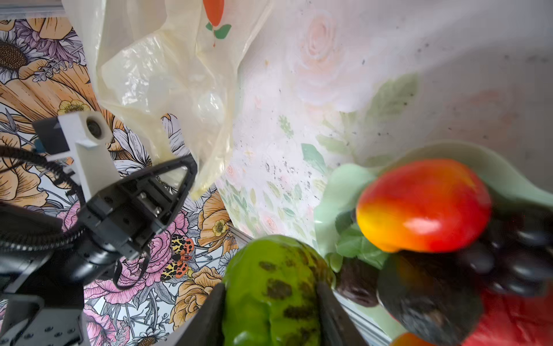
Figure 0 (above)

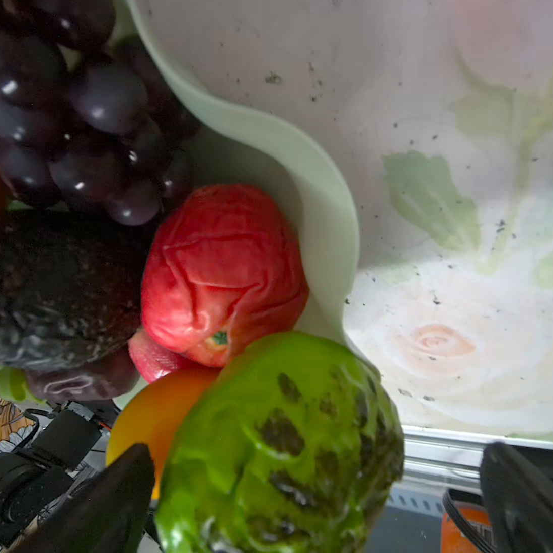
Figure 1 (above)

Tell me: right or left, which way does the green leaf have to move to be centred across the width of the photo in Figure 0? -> Left
